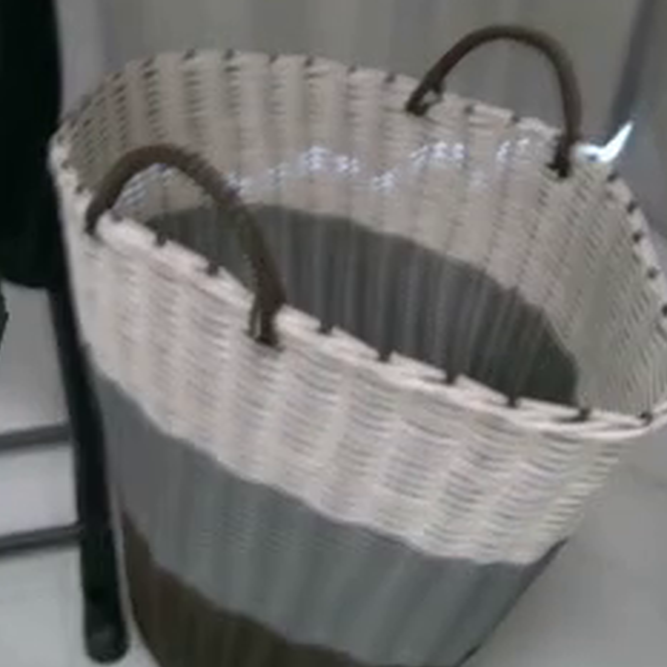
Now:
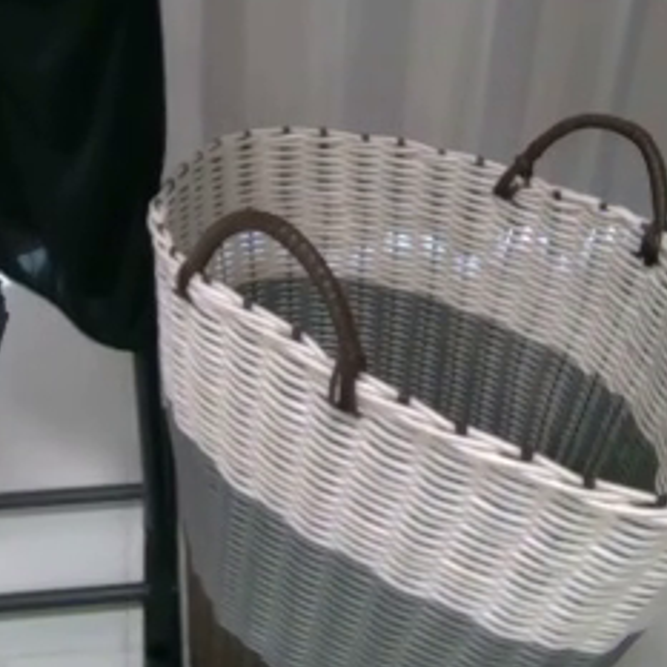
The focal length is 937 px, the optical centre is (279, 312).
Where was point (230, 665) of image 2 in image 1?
[170, 602]
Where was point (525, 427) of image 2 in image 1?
[447, 345]
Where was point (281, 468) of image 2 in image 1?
[209, 405]
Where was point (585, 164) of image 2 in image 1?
[496, 75]
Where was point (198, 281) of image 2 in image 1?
[108, 220]
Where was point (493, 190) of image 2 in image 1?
[406, 107]
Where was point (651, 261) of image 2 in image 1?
[565, 173]
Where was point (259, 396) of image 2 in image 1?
[180, 335]
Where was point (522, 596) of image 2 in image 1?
[453, 515]
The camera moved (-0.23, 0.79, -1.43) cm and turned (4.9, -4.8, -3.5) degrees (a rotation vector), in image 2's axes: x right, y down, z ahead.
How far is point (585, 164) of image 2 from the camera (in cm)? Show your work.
Same point in image 1: (496, 75)
Lens distortion: small
Without the rotation = (496, 75) rotated by (-4.9, 4.8, 3.5) degrees = (588, 170)
Shift in y = 170 - 164 = 6 px, too small to triangulate
Estimated depth ≈ 155.1 cm
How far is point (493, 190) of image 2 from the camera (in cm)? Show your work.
Same point in image 1: (406, 107)
Lens distortion: small
Without the rotation = (406, 107) rotated by (-4.9, 4.8, 3.5) degrees = (495, 198)
Shift in y = 198 - 190 = 8 px, too small to triangulate
Estimated depth ≈ 79.1 cm
